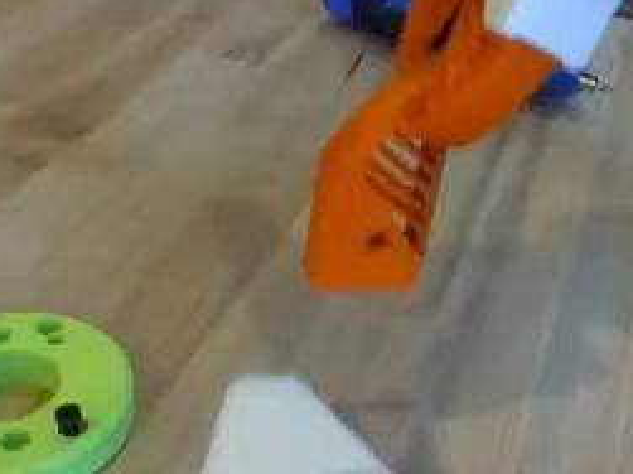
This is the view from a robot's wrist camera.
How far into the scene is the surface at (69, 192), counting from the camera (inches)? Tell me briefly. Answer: The depth is 19.8in.
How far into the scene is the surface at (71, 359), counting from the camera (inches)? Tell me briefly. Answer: The depth is 14.7in.
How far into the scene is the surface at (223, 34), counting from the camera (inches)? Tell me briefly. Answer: The depth is 26.5in.
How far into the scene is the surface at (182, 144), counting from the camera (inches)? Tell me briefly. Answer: The depth is 21.6in.
